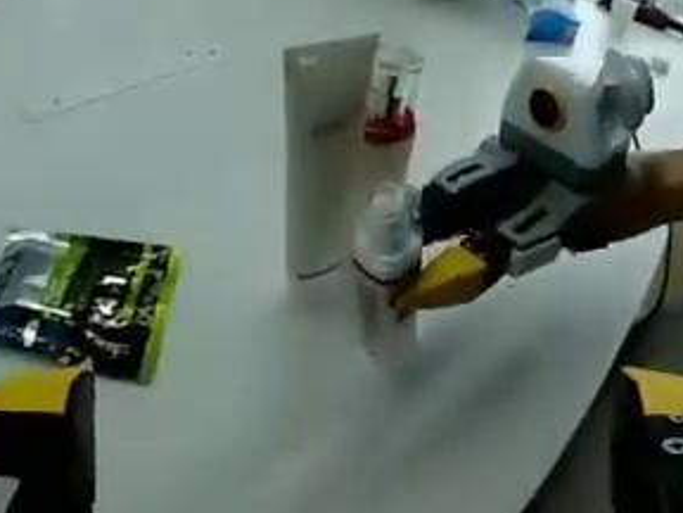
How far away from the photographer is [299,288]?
0.34m

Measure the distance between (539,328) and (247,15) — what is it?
2.211 feet

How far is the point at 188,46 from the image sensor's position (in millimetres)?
641

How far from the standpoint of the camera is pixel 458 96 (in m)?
0.61

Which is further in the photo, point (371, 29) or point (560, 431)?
point (371, 29)

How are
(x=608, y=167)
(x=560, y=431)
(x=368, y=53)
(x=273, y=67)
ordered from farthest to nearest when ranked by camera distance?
(x=273, y=67), (x=560, y=431), (x=608, y=167), (x=368, y=53)

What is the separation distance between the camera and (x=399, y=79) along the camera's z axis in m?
0.27

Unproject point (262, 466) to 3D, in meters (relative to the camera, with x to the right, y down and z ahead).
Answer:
(-0.044, 0.120, 0.264)

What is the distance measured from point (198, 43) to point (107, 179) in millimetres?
328

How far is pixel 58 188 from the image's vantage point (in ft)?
1.31

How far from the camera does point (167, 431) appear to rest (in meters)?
0.27

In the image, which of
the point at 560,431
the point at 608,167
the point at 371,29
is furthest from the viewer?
the point at 371,29

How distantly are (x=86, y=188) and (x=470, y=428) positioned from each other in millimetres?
363

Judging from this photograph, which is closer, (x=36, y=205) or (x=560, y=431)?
(x=560, y=431)

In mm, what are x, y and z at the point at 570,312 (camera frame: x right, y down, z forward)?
(176, 50, 364)

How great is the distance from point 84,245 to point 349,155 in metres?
0.22

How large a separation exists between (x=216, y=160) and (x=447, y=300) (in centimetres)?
29.3

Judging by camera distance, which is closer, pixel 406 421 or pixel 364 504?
pixel 364 504

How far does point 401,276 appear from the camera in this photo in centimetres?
24.6

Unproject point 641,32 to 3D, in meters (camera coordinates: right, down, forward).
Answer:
(0.785, -0.543, 1.035)

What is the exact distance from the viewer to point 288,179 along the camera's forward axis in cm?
27.8

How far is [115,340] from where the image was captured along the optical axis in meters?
0.30

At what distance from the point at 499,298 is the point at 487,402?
94mm
